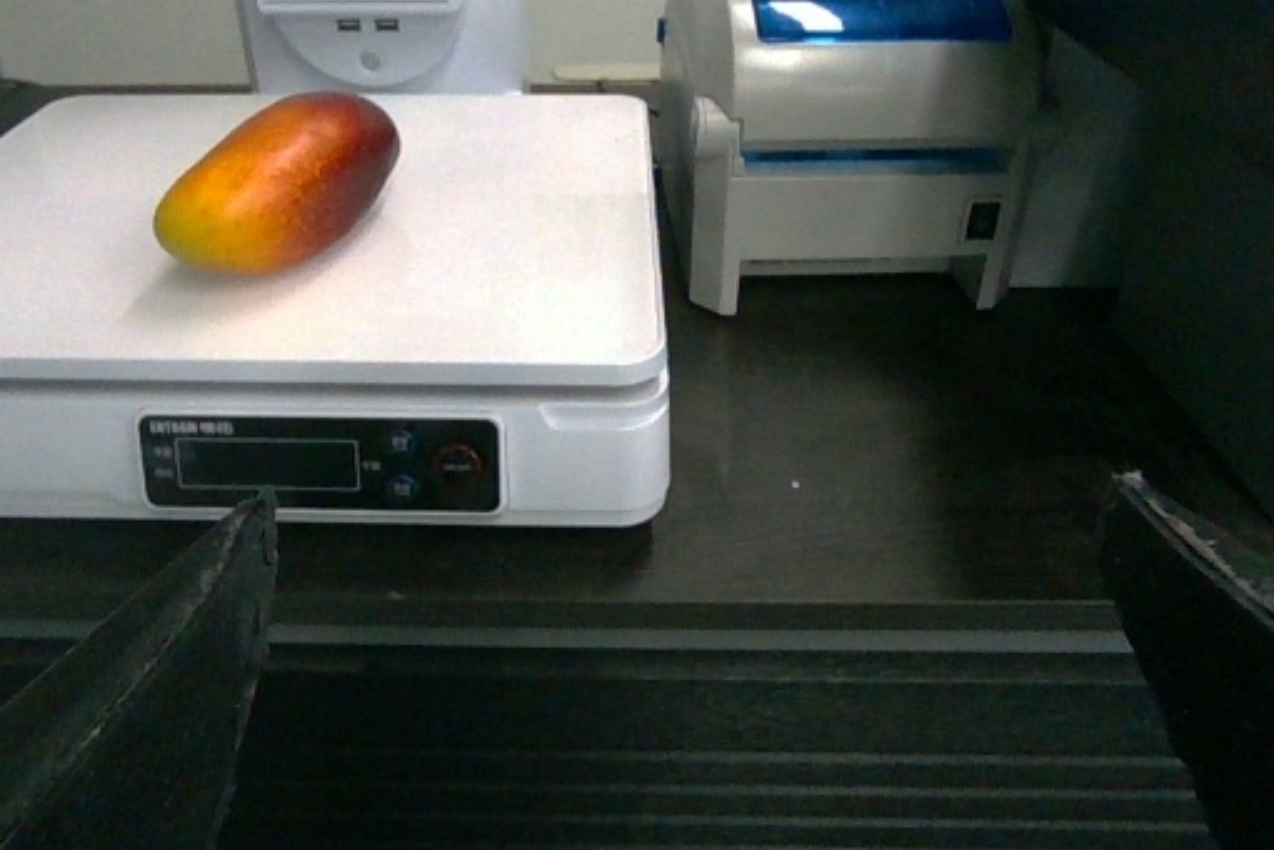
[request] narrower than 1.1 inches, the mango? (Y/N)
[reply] N.
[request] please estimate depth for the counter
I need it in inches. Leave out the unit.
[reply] 17.9
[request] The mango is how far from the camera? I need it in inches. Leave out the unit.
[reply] 15.3
